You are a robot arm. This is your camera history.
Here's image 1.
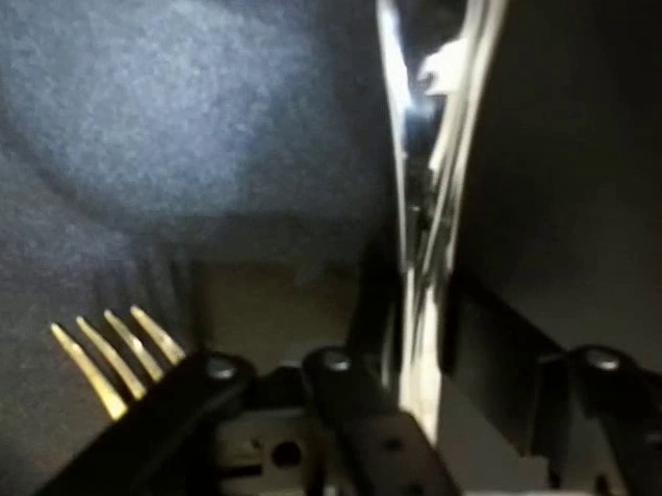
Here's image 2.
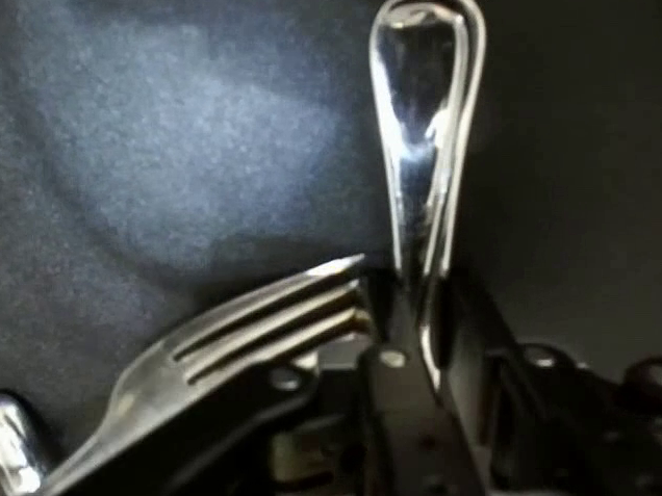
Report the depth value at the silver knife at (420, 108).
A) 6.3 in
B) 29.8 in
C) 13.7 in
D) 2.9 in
A

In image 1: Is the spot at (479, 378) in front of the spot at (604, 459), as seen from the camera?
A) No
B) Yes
A

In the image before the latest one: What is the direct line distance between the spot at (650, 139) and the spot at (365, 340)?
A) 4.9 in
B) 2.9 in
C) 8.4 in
B

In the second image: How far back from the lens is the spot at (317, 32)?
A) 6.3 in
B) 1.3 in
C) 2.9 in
A

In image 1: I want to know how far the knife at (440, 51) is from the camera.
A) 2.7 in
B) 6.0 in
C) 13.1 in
B

